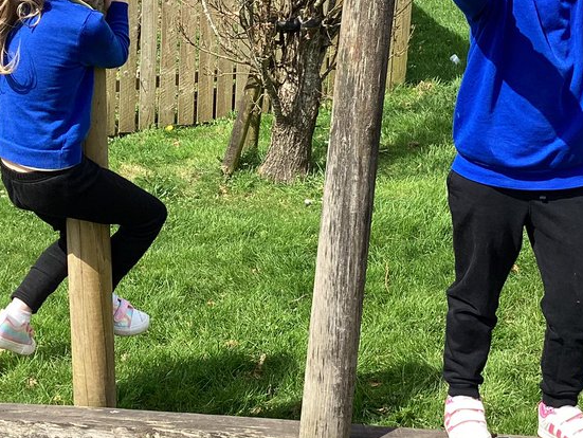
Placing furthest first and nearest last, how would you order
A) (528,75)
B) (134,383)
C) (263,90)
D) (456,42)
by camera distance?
(456,42) → (263,90) → (134,383) → (528,75)

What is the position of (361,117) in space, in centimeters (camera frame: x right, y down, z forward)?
(18, -26, 260)

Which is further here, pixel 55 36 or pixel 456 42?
pixel 456 42

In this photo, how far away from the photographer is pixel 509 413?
4.00m

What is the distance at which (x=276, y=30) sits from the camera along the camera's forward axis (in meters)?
6.59

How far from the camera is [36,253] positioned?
558 centimetres

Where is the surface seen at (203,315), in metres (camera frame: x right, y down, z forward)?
(-0.42, 0.46, 4.81)

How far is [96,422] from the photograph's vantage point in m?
3.09

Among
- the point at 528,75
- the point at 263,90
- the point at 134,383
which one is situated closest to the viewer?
the point at 528,75

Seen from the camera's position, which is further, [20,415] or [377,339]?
[377,339]

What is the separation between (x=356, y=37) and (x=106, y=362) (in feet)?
4.52

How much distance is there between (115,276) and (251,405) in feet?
3.05

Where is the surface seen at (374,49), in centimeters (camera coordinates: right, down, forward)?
(21, -43, 257)

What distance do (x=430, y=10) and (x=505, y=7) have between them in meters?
9.86

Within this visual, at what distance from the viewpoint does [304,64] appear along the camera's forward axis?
22.5 feet

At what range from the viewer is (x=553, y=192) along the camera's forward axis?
114 inches

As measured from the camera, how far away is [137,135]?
27.4 feet

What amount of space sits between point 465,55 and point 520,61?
785 centimetres

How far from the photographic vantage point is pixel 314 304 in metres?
2.75

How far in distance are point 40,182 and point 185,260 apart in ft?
7.94

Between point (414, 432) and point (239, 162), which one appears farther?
point (239, 162)

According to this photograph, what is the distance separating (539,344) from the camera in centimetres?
451

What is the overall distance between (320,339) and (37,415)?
102cm
